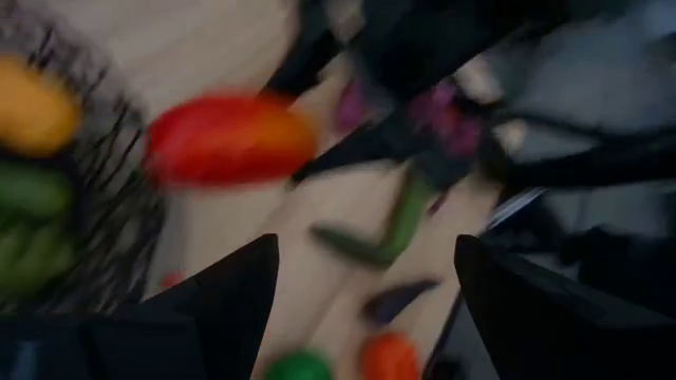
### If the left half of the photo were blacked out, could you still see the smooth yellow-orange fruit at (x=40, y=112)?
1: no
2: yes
1

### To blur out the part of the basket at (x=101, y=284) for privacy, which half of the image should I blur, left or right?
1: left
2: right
1

